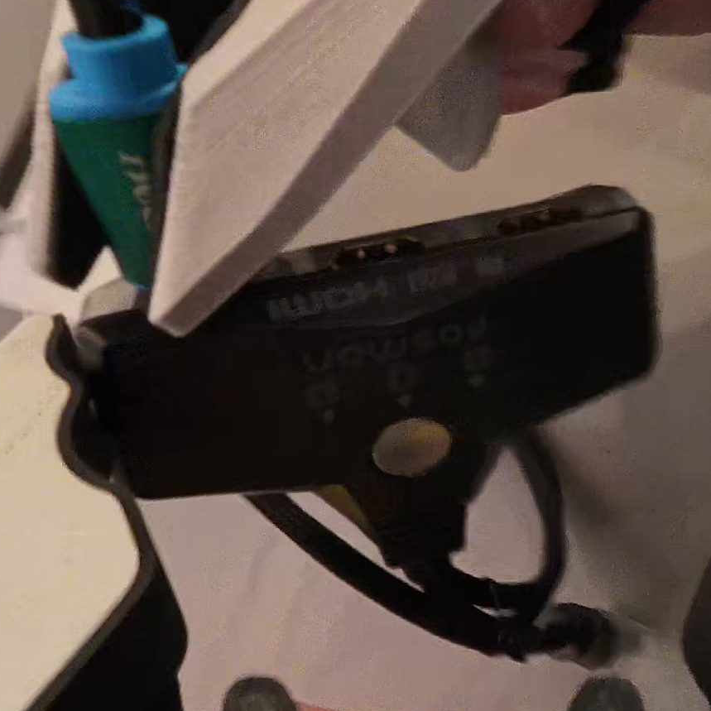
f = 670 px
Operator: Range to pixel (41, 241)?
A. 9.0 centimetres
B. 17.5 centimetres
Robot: A
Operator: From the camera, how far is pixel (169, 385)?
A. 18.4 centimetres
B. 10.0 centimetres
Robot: B
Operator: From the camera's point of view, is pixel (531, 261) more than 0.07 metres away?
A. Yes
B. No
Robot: A
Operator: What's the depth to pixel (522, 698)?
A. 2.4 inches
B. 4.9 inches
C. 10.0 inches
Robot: C
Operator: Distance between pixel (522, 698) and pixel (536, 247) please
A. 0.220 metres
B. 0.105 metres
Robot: A
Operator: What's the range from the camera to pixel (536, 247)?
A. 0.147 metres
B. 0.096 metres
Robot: B
